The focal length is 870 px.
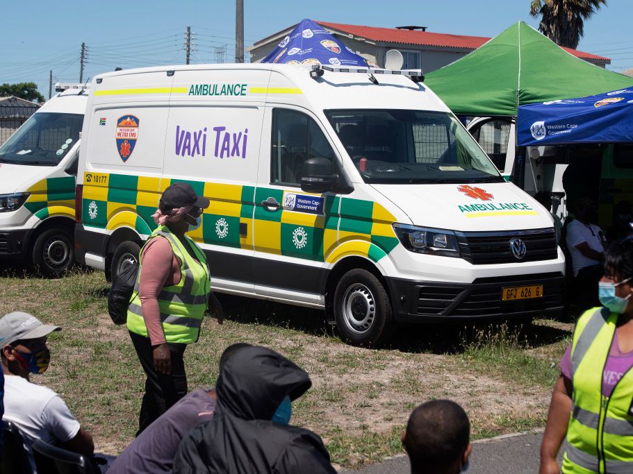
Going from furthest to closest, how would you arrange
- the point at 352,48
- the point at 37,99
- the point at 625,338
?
the point at 37,99
the point at 352,48
the point at 625,338

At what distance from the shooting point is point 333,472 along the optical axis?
2844 millimetres

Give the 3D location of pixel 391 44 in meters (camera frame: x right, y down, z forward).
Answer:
(3.80, -9.79, 44.31)

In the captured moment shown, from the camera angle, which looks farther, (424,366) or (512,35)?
(512,35)

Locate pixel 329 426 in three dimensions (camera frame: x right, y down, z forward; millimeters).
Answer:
(90, 1286, 5926)

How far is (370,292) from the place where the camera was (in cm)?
788

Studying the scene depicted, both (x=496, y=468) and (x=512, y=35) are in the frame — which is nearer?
(x=496, y=468)

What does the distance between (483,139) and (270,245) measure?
5.75 metres

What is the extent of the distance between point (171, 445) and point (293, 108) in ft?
18.2

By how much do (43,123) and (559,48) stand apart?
24.6ft

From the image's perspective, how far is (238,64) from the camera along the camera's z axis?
8968 mm

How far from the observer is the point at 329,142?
814 centimetres

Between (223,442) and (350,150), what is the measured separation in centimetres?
556

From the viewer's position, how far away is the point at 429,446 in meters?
2.75

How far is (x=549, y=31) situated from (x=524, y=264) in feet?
116

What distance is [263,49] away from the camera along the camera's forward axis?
48218mm

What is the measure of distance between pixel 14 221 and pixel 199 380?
556 centimetres

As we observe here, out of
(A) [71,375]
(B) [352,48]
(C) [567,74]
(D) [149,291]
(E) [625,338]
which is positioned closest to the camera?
(E) [625,338]

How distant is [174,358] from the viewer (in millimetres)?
4793

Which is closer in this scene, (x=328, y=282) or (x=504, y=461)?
(x=504, y=461)

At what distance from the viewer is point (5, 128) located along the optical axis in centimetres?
2287

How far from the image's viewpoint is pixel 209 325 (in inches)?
355

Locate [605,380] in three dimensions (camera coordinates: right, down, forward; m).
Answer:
(1.04, 0.52, 3.14)
